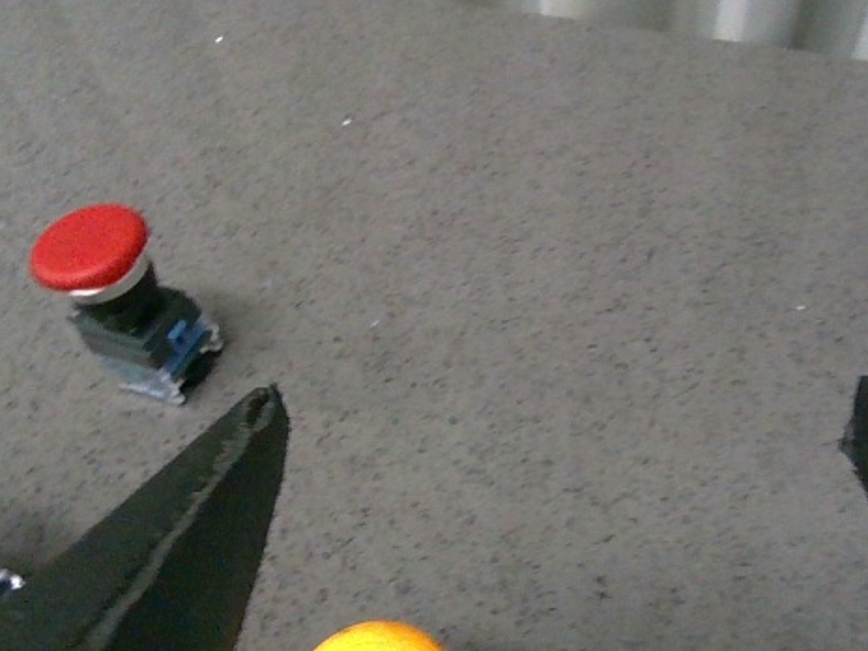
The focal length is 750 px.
The real-world width of the red-capped button is close to 3.8 cm.
The camera's distance to the red-capped button comes out to 25.7 cm.
